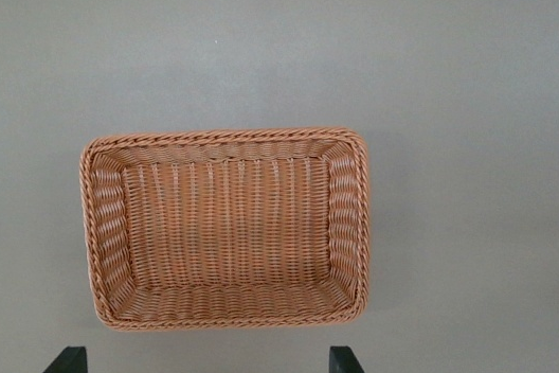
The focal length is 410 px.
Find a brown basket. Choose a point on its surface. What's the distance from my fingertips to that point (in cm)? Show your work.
Where the fingertips would meet: pixel (209, 355), depth ≈ 16.4 cm
Brown basket: pixel (218, 228), depth ≈ 55.2 cm
Forward = object depth − fingertip depth = 55.2 − 16.4 = 38.8 cm
Right of the fingertips ≈ -1.2 cm
Down from the fingertips ≈ -2.5 cm
Straight-line distance = √(forward² + right² + down²) = √(38.8² + (-1.2)² + (-2.5)²) = 38.9 cm
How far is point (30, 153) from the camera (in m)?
0.540
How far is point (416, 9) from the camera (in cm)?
51.7
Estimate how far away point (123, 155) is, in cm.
51.2
